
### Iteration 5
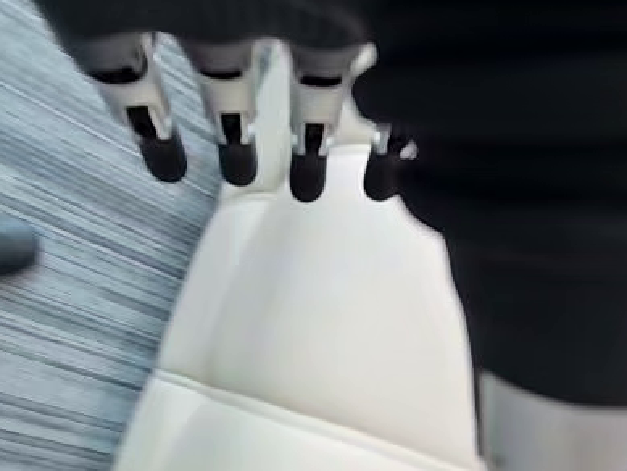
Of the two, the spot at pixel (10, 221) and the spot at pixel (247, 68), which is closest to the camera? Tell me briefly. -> The closer one is the spot at pixel (247, 68).
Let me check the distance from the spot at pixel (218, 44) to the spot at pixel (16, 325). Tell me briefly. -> 0.528 m
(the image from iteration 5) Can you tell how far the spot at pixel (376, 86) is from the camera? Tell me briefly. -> Estimated at 0.064 m.

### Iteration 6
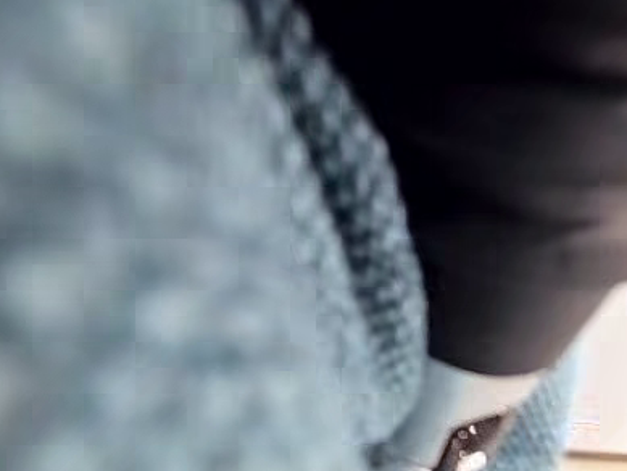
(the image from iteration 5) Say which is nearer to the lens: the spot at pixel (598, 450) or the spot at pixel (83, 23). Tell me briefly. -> Pretty sure it's the spot at pixel (598, 450).
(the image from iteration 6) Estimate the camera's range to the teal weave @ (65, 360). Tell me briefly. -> Looks like 0.076 m.
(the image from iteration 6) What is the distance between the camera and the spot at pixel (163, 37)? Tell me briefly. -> Maybe 0.078 m.
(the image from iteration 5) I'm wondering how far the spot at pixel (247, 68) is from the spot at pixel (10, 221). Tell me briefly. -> Estimated: 0.475 m.
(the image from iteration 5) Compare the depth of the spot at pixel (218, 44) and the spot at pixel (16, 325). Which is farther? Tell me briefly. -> Farther: the spot at pixel (16, 325)
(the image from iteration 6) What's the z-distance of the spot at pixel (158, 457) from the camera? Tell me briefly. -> I'd estimate 0.082 m.
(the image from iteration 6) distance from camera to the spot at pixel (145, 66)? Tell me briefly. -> I'd estimate 0.066 m.
